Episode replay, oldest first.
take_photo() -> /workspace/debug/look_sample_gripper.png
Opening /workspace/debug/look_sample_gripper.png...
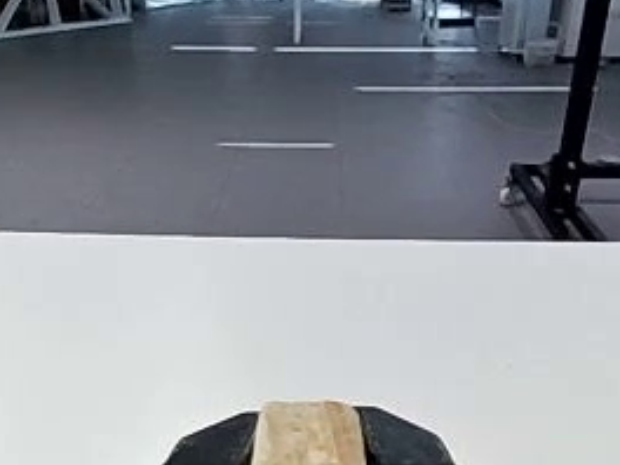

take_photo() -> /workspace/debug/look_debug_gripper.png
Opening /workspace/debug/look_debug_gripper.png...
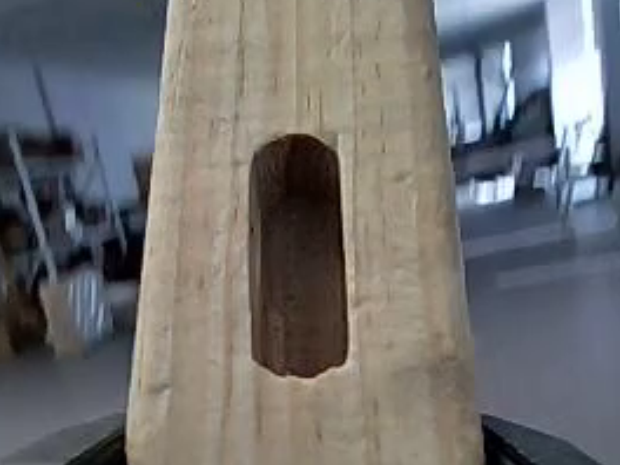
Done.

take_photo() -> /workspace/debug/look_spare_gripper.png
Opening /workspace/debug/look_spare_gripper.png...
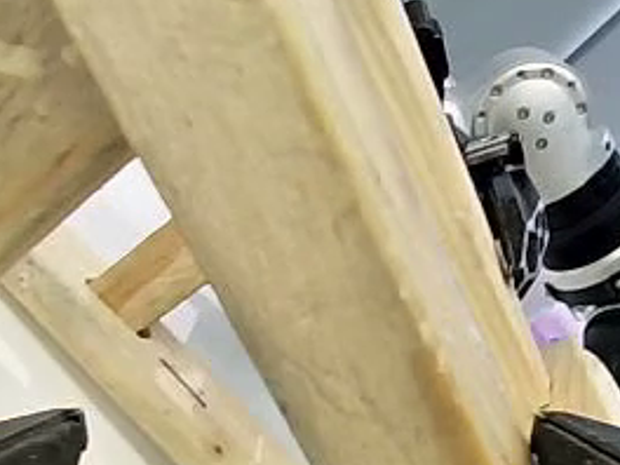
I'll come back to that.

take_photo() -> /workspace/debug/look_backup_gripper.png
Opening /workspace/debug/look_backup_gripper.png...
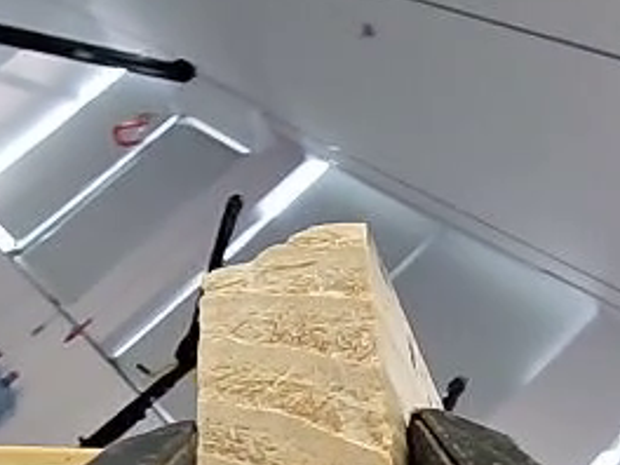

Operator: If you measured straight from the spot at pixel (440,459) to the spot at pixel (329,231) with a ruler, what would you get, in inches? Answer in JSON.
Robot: {"value_in": 1.8}
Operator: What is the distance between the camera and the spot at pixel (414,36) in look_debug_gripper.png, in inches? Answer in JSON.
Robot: {"value_in": 4.1}
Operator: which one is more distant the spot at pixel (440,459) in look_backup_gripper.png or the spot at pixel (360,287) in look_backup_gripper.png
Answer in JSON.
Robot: {"value": "spot at pixel (360,287) in look_backup_gripper.png"}
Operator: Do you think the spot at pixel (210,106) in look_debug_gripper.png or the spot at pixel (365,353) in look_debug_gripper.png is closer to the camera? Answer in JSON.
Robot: {"value": "spot at pixel (365,353) in look_debug_gripper.png"}
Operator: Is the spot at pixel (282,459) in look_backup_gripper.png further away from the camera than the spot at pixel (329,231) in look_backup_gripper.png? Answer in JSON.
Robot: {"value": false}
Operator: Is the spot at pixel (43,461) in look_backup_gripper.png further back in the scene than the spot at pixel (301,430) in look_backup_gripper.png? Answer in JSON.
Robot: {"value": true}
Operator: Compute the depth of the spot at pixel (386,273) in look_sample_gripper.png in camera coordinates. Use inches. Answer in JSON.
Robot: {"value_in": 15.4}
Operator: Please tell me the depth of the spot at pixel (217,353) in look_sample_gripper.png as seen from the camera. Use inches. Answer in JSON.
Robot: {"value_in": 12.7}
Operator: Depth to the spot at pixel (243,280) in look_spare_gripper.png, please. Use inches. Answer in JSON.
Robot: {"value_in": 3.1}
